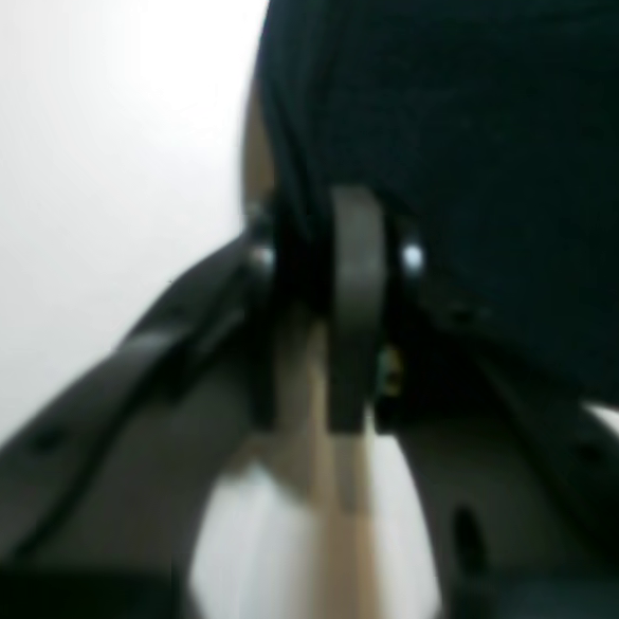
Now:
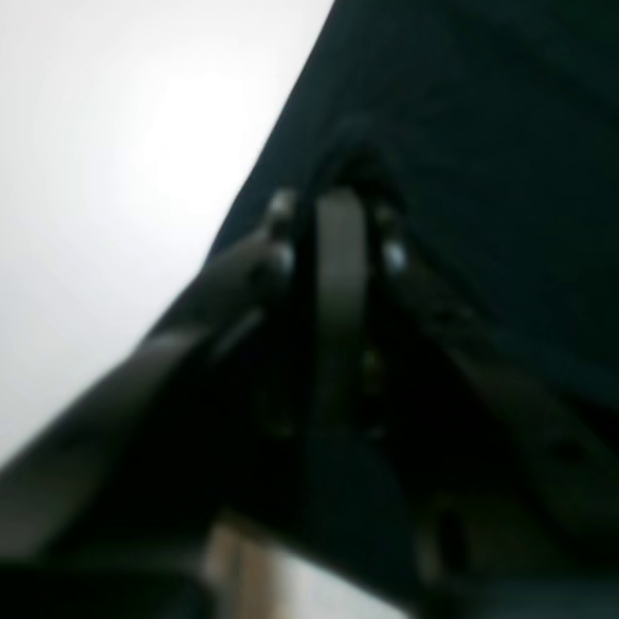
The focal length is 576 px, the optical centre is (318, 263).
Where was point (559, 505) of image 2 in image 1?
on the gripper
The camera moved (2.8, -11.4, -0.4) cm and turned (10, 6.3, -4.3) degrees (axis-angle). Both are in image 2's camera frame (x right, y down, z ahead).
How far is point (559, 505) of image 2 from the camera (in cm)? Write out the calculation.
In image 1: it moves with the camera, so can't triangulate
Depth by eye ~ 5.6 cm
